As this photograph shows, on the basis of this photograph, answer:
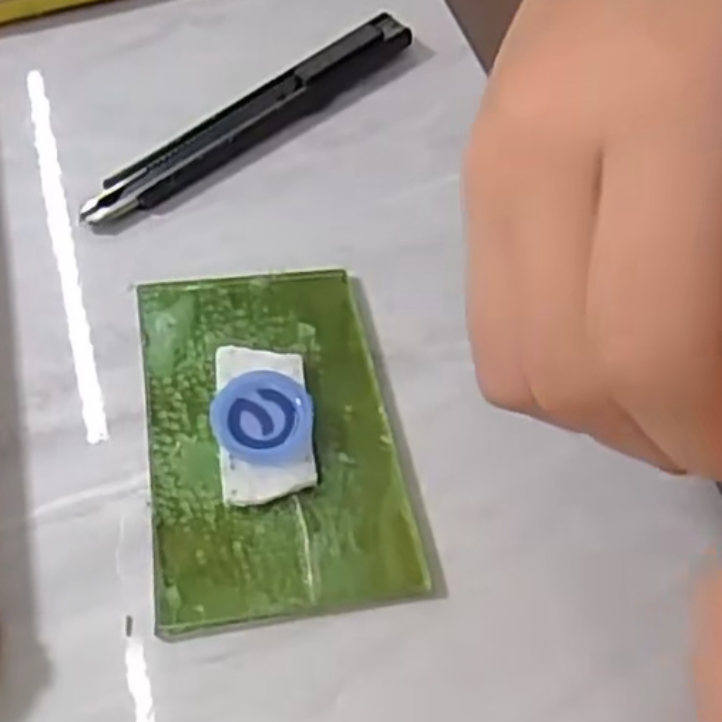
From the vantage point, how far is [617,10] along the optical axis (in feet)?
0.458

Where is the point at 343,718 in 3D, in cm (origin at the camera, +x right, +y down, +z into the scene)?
(-0.4, 8.5, 19.9)

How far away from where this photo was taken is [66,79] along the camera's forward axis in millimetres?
302

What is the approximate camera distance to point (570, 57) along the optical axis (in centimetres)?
14.4

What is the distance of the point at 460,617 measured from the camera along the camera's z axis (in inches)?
8.41

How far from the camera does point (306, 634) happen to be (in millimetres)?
208

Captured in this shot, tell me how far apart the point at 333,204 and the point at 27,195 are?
3.99 inches

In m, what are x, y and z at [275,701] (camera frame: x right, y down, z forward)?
(-0.021, 0.082, 0.199)

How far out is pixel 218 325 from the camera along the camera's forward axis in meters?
0.248

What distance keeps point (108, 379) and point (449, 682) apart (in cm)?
12.5

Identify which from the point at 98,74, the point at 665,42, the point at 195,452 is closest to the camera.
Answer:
the point at 665,42

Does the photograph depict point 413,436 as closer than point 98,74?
Yes

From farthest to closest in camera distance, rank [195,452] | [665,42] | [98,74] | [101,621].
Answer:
1. [98,74]
2. [195,452]
3. [101,621]
4. [665,42]

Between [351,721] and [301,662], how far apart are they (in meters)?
0.018

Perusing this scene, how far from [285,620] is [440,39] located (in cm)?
22.0

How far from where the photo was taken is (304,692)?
0.201 m

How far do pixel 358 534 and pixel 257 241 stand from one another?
102 millimetres

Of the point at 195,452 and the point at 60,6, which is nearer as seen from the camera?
the point at 195,452

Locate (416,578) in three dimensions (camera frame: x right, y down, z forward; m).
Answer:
(0.013, 0.055, 0.213)

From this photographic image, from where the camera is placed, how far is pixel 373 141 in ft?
0.975

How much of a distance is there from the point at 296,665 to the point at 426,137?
0.594 feet

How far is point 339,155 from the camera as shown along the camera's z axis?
295mm

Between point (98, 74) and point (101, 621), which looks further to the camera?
point (98, 74)
